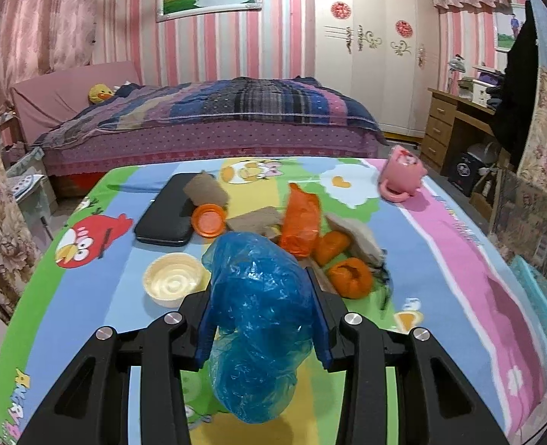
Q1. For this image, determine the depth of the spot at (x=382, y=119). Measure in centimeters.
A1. approx. 228.1 centimeters

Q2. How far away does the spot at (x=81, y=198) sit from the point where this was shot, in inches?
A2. approx. 48.1 inches

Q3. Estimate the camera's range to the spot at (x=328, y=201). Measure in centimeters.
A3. approx. 34.5 centimeters

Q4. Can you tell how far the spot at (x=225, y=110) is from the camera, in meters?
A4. approx. 0.984 meters

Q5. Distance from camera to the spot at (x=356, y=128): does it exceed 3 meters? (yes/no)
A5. no

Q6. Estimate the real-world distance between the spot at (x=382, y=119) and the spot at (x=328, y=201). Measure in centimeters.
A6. approx. 252.0 centimeters

